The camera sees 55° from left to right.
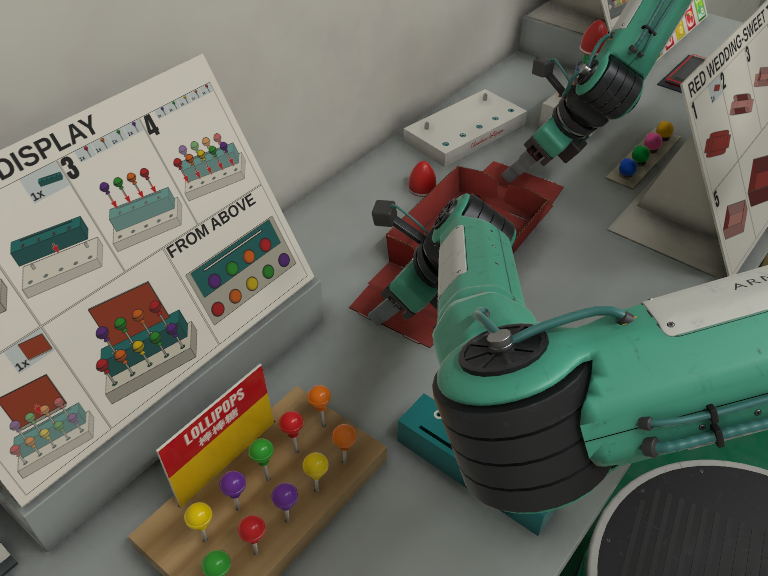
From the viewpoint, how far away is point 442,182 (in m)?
1.149

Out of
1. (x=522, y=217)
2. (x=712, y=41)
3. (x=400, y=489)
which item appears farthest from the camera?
(x=712, y=41)

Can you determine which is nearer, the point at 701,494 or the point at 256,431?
the point at 256,431

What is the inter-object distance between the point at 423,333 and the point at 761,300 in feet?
1.935

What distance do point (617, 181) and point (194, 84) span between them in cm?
72.7

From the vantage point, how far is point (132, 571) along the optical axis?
75.3 centimetres

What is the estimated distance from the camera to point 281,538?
751mm

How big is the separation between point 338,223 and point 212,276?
341 millimetres

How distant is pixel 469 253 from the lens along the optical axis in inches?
26.25

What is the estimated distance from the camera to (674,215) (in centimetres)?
115.0

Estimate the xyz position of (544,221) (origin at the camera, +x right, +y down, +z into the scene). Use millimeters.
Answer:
(253, -105, 1160)

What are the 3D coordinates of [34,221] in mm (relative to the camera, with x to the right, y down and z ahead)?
(-341, -65, 718)

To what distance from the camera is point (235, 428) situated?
79.7cm

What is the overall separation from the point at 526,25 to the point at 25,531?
1286mm

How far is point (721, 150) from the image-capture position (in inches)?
40.34

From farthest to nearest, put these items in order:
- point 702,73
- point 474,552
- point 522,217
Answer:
point 522,217, point 702,73, point 474,552

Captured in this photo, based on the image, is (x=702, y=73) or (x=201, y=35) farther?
(x=702, y=73)

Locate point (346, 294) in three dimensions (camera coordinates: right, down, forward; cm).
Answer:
(-5.3, 0.9, 104.2)

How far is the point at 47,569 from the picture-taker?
75.4cm

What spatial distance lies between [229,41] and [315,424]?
0.494 m

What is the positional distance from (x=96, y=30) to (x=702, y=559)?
1276 mm

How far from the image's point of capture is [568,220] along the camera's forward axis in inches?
45.76

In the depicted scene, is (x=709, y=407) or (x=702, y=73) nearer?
(x=709, y=407)
